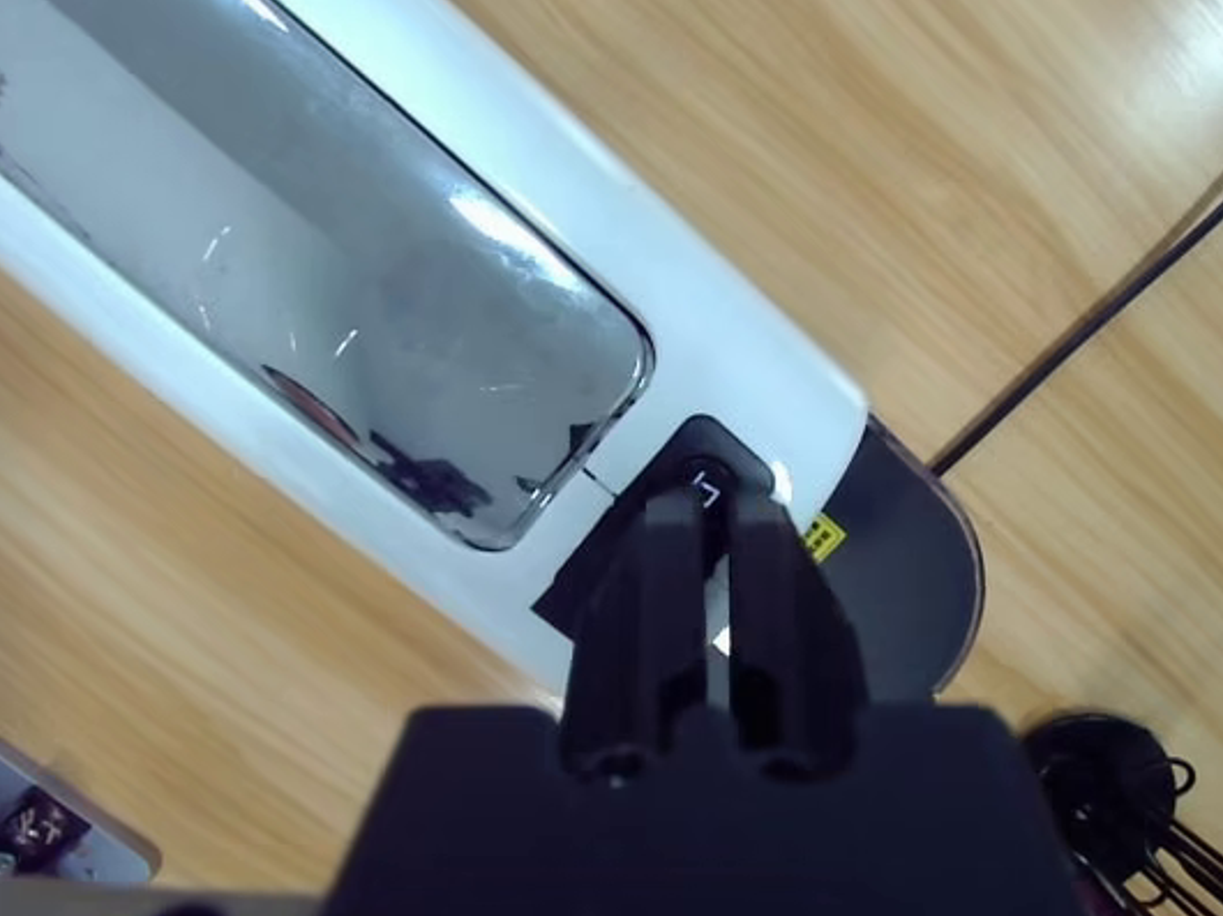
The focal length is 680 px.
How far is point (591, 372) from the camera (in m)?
0.114
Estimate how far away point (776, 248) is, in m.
0.325
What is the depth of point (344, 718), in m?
0.349
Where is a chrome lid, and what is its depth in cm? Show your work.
Position in the image: (386, 342)
Opposite edges: (175, 318), (369, 84)
Apparent size = sqrt((369 - 175)^2 + (318 - 84)^2) = 304 px
True size: about 5.1 cm
Depth = focal length * true size / apparent size = 680 * 5.1 / 304 = 11.4 cm
